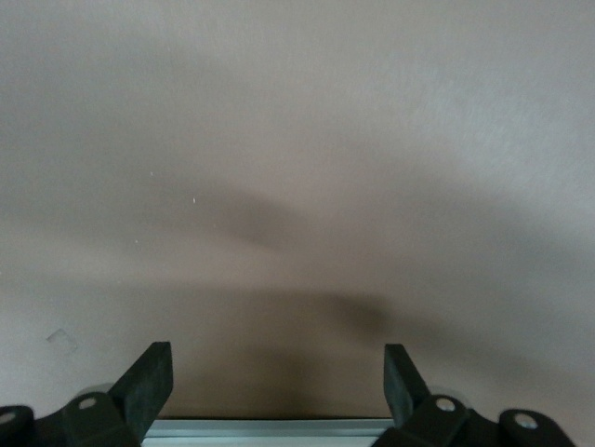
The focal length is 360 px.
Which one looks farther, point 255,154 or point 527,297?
point 527,297

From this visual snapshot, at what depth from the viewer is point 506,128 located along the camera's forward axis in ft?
0.833

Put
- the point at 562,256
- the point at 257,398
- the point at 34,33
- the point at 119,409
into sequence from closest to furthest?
the point at 119,409 → the point at 34,33 → the point at 562,256 → the point at 257,398

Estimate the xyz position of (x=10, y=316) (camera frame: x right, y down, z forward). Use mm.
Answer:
(-249, 76, 307)

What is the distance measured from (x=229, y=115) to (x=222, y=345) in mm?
194

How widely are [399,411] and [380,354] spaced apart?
20.2cm

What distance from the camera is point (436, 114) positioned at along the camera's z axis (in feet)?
0.822

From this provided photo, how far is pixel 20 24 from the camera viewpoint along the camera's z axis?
231mm

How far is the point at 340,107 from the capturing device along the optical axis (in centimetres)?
24.9

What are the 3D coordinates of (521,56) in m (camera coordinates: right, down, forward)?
(0.147, -0.114, 0.238)

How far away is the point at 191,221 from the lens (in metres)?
0.278

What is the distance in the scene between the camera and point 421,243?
0.931 feet

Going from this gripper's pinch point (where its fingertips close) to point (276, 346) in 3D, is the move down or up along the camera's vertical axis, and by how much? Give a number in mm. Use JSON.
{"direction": "down", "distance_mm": 43}

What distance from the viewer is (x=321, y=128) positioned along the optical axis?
0.254 meters

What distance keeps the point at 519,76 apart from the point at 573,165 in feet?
0.261

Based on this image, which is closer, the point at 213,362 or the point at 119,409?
the point at 119,409

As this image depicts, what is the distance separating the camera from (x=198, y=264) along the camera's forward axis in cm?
29.0

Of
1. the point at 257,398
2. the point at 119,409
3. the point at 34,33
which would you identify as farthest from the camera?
the point at 257,398

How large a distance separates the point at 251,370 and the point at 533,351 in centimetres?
25.4

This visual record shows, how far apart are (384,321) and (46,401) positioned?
0.326 m

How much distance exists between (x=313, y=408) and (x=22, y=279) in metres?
0.278

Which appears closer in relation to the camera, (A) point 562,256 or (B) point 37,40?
(B) point 37,40

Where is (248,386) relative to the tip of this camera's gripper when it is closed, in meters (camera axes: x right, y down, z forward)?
(-0.038, 0.085, 0.169)

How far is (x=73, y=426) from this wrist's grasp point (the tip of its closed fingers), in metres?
0.086

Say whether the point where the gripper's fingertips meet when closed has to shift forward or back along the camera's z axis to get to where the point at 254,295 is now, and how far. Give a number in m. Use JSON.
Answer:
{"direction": "forward", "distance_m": 0.136}

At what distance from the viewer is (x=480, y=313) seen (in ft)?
1.004

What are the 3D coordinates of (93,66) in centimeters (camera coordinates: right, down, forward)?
(-13.9, -10.8, 24.0)
